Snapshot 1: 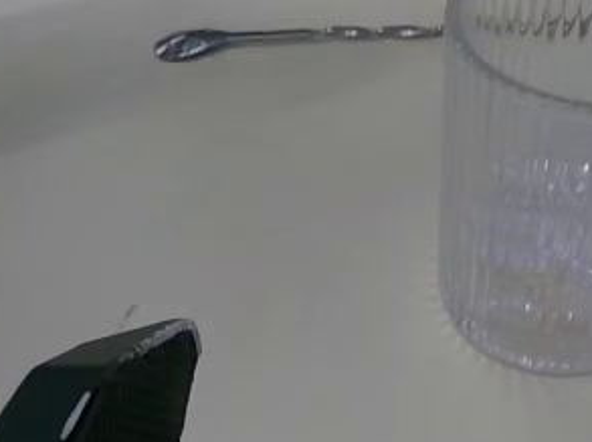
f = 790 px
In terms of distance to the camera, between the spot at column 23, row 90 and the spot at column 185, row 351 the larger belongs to the spot at column 23, row 90.
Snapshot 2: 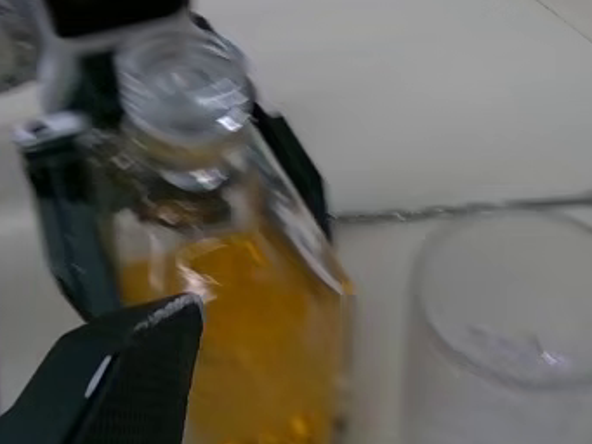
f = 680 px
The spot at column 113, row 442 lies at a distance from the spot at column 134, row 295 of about 115 mm.
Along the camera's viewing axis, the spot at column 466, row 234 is 209 mm out.
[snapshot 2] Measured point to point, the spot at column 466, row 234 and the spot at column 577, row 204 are 169 mm apart.
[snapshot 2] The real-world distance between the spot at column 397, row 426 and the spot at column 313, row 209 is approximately 101 mm.
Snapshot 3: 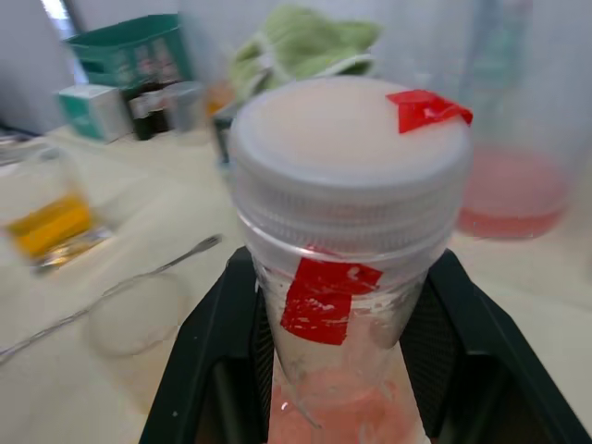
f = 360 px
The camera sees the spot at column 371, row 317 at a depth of 62 mm.
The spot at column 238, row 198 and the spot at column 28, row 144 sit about 404 mm from each other.
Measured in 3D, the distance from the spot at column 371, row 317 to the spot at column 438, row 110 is 37 mm.
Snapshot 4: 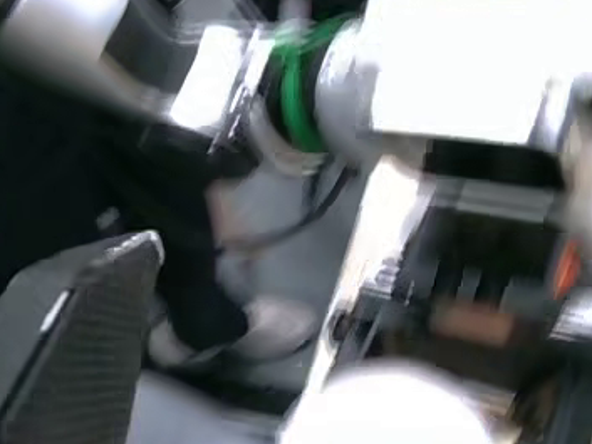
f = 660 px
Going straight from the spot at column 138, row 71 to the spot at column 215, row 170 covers 59 mm.
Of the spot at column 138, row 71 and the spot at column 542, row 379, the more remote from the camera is the spot at column 138, row 71.
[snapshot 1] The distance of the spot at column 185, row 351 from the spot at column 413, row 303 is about 149 mm.
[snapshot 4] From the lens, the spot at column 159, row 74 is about 322 mm away.
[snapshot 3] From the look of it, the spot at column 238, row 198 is 59 mm from the camera.
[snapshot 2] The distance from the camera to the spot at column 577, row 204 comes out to 349 mm.
